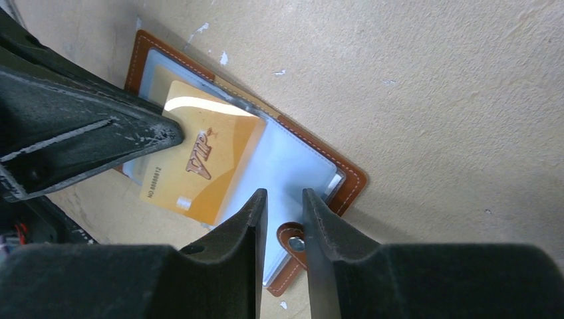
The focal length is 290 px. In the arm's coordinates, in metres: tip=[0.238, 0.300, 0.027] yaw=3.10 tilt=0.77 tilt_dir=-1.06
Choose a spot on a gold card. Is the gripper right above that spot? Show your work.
Gold card: at (207, 167)
Spot straight below the gripper: (294, 186)
Gap right in the picture ~ -0.053 m
Gap up in the picture ~ 0.007 m
Picture right, in the arm's axes = (cos(yaw), sin(yaw)) = (cos(3.10), sin(3.10)) = (-0.999, 0.042)
Picture up, in the arm's axes = (-sin(yaw), cos(yaw)) = (-0.042, -0.999)
Move = gap right * picture right + gap up * picture up = -0.053 * (-0.999, 0.042) + 0.007 * (-0.042, -0.999) = (0.053, -0.009) m
Target = tip + move = (0.238, 0.300) + (0.053, -0.009) = (0.291, 0.291) m
Distance to move = sqrt(0.053**2 + (-0.009)**2) = 0.054 m
Lined up (within 0.02 m)? 0.054 >= 0.02, so no
